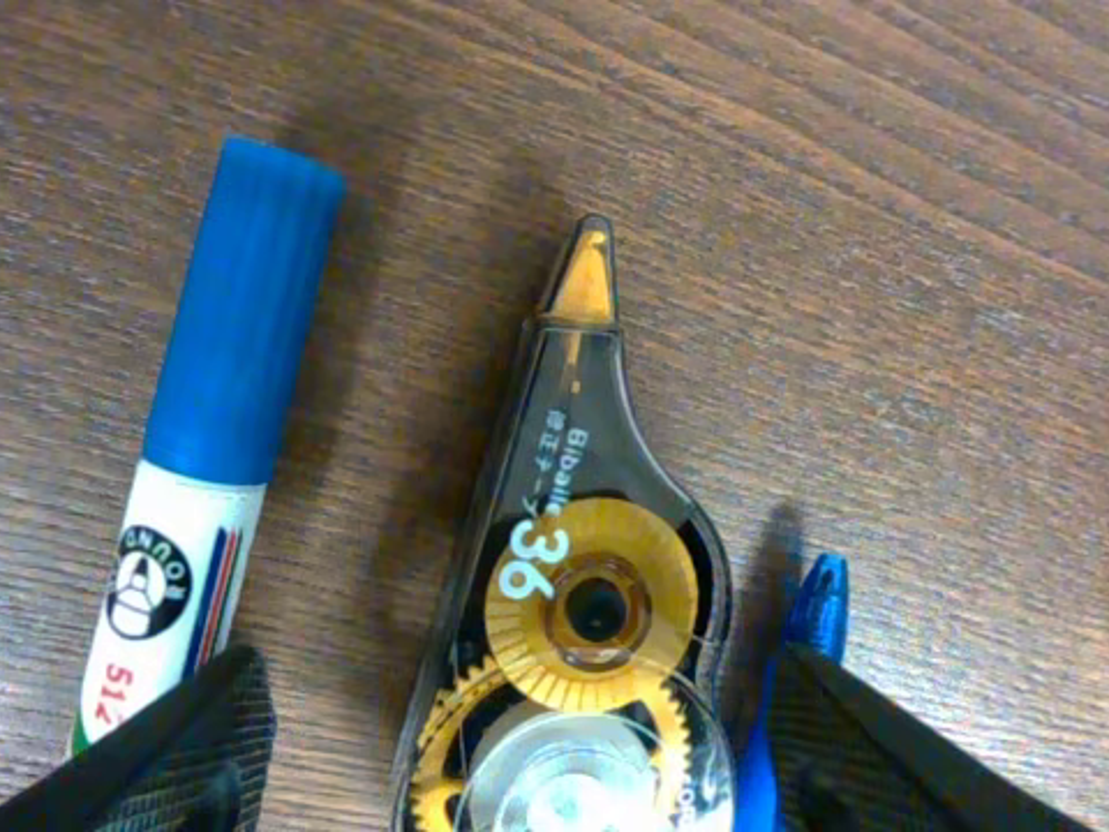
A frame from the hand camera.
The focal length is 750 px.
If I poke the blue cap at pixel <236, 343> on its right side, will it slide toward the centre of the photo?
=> No.
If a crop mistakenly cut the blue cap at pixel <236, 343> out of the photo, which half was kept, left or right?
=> Right.
